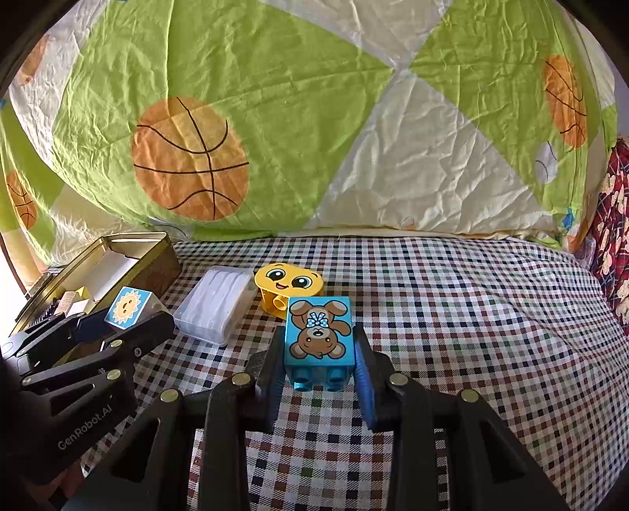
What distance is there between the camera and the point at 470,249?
0.866 feet

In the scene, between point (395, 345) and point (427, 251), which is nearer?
point (395, 345)

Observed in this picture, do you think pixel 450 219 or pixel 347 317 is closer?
pixel 347 317

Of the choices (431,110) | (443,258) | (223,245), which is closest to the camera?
(431,110)

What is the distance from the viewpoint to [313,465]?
10.7cm

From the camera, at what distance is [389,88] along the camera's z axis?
18.2 cm

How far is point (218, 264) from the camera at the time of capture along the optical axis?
27.6 centimetres

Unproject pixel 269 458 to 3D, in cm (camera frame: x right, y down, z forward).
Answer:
(-2.9, 11.2, 11.0)

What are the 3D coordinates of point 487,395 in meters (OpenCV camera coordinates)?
(0.124, 0.091, 0.126)

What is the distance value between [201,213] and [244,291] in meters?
0.124

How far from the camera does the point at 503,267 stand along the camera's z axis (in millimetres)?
232

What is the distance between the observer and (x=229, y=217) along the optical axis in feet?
0.876

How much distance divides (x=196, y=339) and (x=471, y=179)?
341 millimetres

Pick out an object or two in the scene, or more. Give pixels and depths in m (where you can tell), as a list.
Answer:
- clear plastic box [216,303]
- sun block [128,307]: 0.120 m

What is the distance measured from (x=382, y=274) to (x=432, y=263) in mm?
63

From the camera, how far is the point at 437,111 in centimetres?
19.1

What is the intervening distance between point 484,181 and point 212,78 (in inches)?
12.96

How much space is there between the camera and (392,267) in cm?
25.2
